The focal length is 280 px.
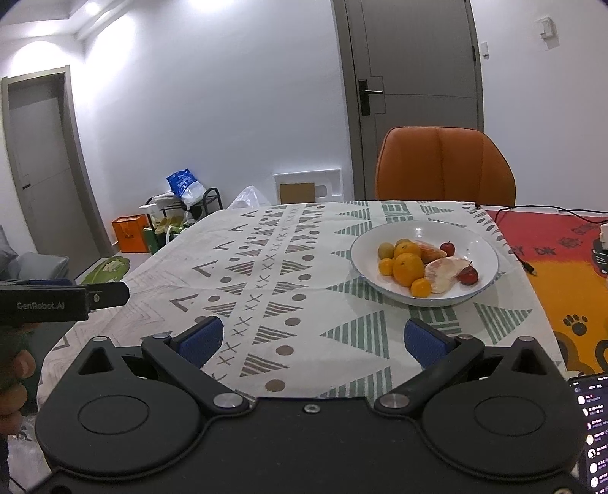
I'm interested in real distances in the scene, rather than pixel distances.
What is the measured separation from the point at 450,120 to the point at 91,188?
3083mm

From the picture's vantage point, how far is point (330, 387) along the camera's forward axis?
240 mm

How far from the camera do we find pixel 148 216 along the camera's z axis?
6.871 feet

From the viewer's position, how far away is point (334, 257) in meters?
0.441

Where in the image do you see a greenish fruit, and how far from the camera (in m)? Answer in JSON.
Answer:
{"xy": [387, 250], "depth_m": 0.403}

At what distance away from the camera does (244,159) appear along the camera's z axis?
1899 millimetres

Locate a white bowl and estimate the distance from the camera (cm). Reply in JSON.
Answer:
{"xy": [479, 243], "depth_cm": 36.4}

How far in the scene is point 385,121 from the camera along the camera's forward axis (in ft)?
5.244

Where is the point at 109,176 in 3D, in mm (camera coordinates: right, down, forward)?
(-1970, -730, 2177)

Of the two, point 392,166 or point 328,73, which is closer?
point 392,166

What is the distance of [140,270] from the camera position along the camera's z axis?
484mm

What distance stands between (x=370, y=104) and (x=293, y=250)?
1481mm

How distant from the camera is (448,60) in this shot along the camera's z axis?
1.310 metres

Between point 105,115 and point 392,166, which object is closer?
point 392,166

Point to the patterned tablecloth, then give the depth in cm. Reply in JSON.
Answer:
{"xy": [289, 289], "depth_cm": 39.0}

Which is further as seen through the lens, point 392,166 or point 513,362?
point 392,166

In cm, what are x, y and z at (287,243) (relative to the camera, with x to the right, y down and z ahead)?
(-4.4, -1.3, 49.6)

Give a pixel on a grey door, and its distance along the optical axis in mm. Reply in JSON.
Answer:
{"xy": [414, 95], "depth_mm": 1477}

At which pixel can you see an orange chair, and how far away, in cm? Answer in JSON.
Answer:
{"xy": [445, 167], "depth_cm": 82.1}

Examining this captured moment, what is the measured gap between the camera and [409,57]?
1362mm

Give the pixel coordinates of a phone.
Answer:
[591, 429]

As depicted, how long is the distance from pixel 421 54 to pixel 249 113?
1.196 m

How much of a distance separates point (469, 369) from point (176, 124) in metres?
2.316
